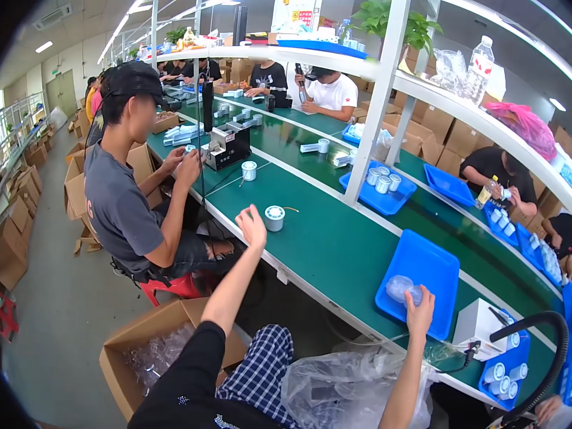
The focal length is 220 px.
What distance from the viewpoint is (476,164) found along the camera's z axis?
1.010 metres

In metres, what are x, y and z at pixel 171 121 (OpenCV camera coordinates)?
(-0.759, -0.608, 1.205)

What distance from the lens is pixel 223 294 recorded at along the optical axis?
40.0 cm

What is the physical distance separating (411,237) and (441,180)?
554mm

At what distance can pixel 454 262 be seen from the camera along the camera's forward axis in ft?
1.909

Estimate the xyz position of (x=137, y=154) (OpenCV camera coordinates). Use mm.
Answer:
(-688, -277, 818)

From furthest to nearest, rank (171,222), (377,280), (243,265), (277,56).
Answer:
(277,56) → (171,222) → (377,280) → (243,265)

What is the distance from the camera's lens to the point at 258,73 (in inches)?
77.88

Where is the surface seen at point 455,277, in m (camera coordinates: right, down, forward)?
(0.549, 0.207, 0.539)

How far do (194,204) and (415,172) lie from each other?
138.8 cm

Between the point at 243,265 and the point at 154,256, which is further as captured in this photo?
the point at 154,256

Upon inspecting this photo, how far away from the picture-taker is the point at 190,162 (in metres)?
0.682

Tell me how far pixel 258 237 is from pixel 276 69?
2009 mm

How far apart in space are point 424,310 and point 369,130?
0.520 m

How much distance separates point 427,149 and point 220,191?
4.342 feet

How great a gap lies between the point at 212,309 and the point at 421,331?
46.8 cm

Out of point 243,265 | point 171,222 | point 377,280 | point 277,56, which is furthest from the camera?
point 277,56

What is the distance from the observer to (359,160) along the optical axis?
658mm

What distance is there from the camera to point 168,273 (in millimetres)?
765

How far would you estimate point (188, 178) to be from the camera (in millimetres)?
679

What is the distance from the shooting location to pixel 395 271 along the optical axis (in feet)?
1.827

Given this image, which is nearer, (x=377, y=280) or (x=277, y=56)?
(x=377, y=280)
